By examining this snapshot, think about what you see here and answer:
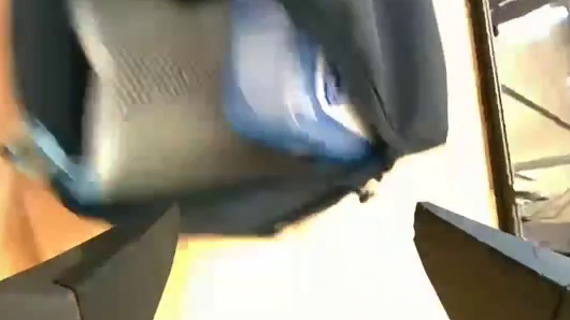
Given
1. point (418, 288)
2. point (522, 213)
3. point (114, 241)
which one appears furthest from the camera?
point (522, 213)

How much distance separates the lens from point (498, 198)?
1.557ft

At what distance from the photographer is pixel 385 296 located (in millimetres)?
323

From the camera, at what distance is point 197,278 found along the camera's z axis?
0.739 ft

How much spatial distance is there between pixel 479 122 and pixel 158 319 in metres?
0.48

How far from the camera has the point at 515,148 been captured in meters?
2.50

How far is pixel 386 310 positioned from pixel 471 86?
0.35 meters

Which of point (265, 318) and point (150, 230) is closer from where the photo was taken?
point (150, 230)

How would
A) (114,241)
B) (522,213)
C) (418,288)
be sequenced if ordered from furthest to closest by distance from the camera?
(522,213)
(418,288)
(114,241)

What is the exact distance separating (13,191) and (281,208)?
0.14 meters

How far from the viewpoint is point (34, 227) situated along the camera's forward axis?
178mm

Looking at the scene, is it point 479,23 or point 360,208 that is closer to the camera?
point 360,208

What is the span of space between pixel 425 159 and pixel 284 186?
0.866 feet

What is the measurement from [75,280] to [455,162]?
0.46 metres

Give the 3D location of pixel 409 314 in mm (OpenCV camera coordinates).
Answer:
(119, 149, 337)

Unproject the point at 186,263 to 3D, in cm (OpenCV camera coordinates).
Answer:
(-6.4, 6.7, 22.3)

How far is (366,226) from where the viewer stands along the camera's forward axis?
0.33m

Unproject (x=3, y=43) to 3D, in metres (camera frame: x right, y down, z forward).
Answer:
(-0.154, -0.064, 0.184)

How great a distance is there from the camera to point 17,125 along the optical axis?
0.594ft

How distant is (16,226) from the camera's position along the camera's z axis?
0.569 feet

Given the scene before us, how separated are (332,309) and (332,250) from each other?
0.05 meters

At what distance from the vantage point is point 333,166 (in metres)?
0.20

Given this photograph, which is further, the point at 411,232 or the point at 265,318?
the point at 411,232
